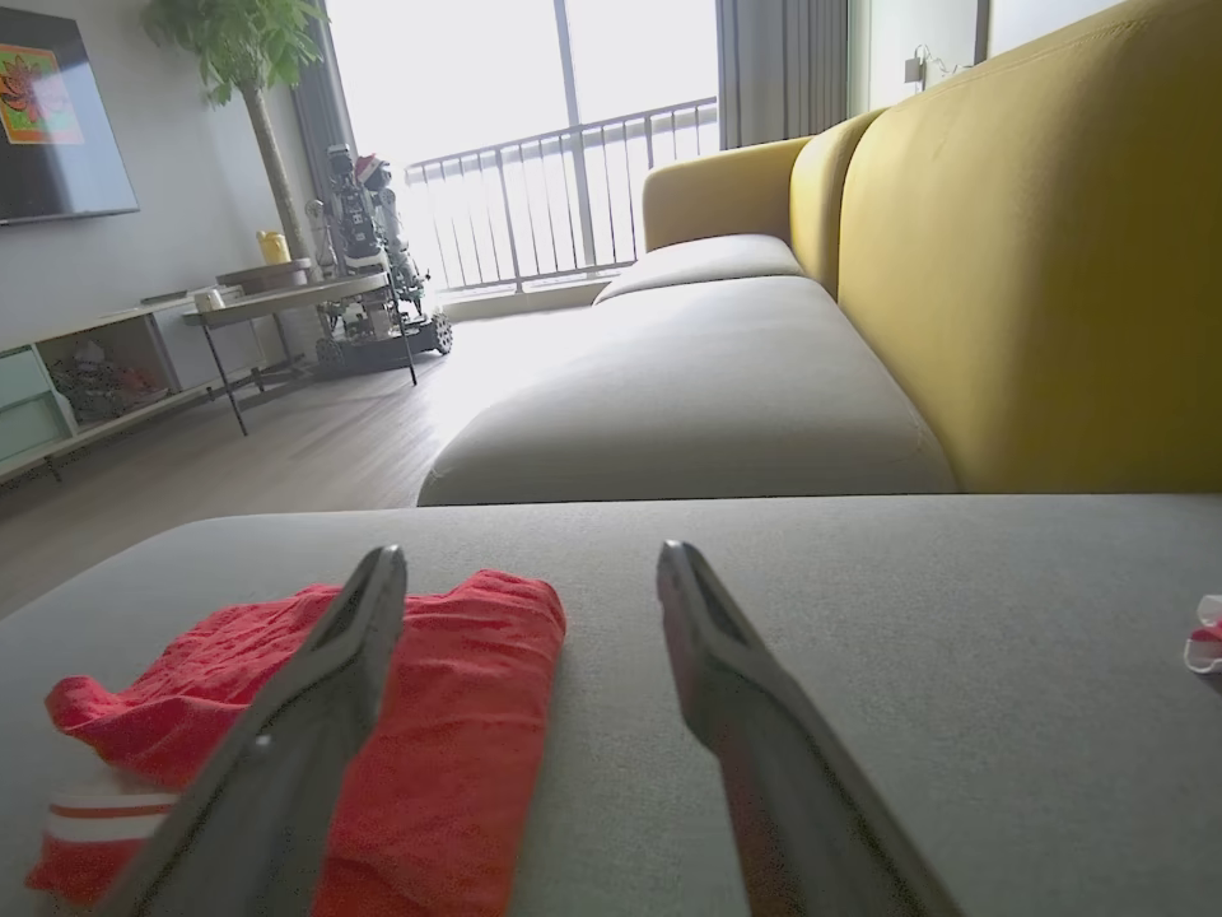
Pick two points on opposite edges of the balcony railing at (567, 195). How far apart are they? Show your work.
True span ≈ 78.6 cm
Edge pixels: (553, 131), (585, 275)
Span in pixels = √((585 − 553)² + (275 − 131)²) = 148 px
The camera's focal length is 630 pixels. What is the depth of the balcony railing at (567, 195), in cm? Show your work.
Distance from the camera = focal length × true span ÷ span in pixels = 630 × 78.6 ÷ 148 = 334.6 cm
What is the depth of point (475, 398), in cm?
222.4
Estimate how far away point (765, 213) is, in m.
2.320
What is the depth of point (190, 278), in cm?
285.8
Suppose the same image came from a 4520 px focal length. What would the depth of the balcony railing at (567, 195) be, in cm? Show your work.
Distance from the camera = focal length × true span ÷ span in pixels = 4520 × 78.6 ÷ 148 = 2400.5 cm
